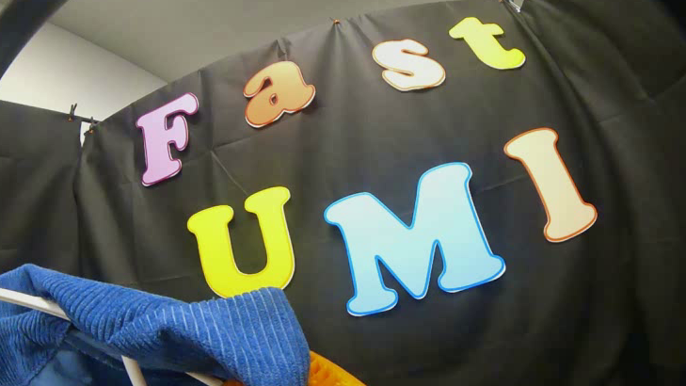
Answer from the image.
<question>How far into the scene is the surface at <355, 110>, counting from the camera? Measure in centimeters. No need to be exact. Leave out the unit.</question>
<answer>78</answer>
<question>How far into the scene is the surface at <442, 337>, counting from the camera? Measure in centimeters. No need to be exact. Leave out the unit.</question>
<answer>56</answer>
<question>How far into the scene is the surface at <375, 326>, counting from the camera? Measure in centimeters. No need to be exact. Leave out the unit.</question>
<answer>60</answer>
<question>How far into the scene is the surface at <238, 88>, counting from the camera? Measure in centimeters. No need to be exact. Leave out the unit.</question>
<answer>89</answer>
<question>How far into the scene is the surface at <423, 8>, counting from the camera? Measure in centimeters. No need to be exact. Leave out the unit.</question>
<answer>83</answer>
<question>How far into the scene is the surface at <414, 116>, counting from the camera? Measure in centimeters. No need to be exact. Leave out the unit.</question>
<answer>74</answer>
